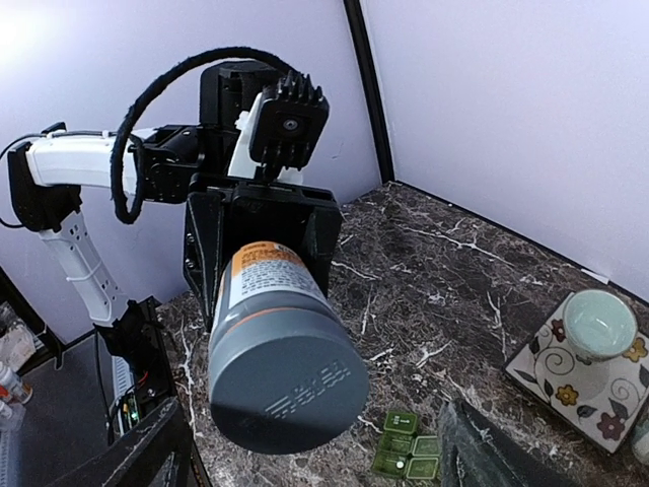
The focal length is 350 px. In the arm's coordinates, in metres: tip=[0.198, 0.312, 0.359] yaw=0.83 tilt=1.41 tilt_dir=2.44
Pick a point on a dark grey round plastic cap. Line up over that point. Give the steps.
Dark grey round plastic cap: pixel (289, 385)
Going straight down, the gripper lands at: (325, 437)
Offset right in the image ~ -0.007 m
Offset up in the image ~ 0.009 m
Image right, in the arm's axes = (cos(yaw), sin(yaw)) = (cos(0.83), sin(0.83)) = (0.675, 0.738)
Image up, in the arm's axes = (-sin(yaw), cos(yaw)) = (-0.738, 0.675)
Move = offset right * image right + offset up * image up = -0.007 * (0.675, 0.738) + 0.009 * (-0.738, 0.675) = (-0.011, 0.001) m
New position = tip + move = (0.198, 0.312) + (-0.011, 0.001) = (0.187, 0.313) m
Length of the move = sqrt((-0.011)**2 + 0.001**2) = 0.011 m
Lined up already (within 0.02 m)? 0.011 < 0.02, so yes
